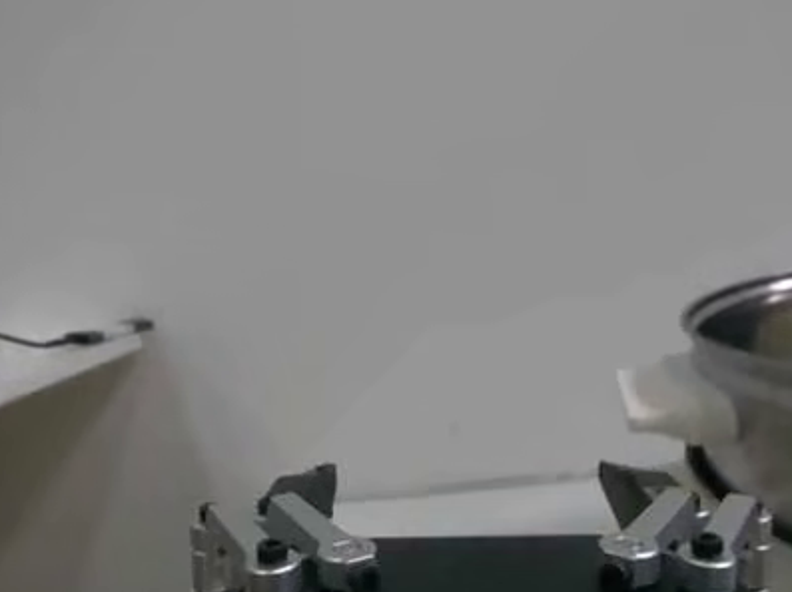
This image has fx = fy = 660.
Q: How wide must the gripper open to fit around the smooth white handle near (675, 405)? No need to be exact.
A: roughly 0.04 metres
